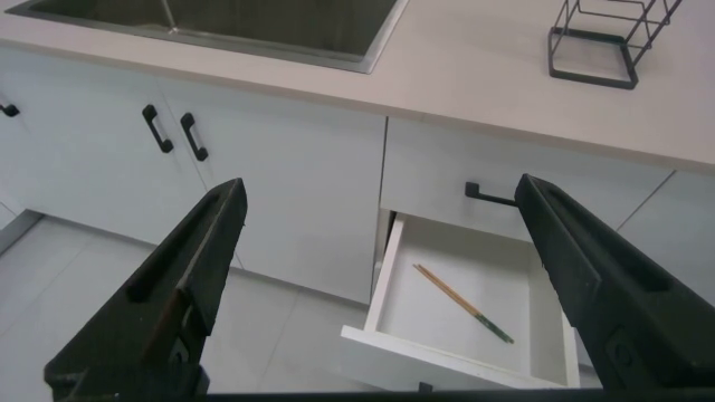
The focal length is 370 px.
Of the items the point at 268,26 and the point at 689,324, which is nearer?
the point at 689,324

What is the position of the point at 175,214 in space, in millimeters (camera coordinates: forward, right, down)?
(895, -437, 22)

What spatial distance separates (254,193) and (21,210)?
0.942 meters

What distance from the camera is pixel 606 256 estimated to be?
0.299 feet

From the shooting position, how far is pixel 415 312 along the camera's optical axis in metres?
0.723

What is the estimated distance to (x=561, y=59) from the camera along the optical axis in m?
0.576

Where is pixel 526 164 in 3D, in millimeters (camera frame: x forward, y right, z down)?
(491, 237, -56)

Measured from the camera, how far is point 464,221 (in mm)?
622

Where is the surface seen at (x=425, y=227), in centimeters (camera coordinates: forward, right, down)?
(83.8, 16.6, 4.9)

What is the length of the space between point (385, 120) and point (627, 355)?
1.448 ft

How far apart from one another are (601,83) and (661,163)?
6.41 inches

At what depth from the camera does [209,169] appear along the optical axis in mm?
709

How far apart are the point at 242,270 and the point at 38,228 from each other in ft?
2.402

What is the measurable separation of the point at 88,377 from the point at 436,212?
0.593m

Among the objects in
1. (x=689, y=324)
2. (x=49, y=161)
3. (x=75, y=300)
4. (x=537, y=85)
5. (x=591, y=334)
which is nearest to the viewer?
(x=689, y=324)

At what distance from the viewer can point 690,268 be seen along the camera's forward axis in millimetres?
560

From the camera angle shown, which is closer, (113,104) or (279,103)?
(279,103)

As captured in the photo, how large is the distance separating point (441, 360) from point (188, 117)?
54.6 cm

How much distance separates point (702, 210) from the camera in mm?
471

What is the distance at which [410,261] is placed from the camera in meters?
0.787

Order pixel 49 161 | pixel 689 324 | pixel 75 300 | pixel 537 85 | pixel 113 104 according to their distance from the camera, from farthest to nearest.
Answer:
pixel 75 300 > pixel 49 161 > pixel 113 104 > pixel 537 85 > pixel 689 324

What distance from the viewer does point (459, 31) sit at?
2.044ft
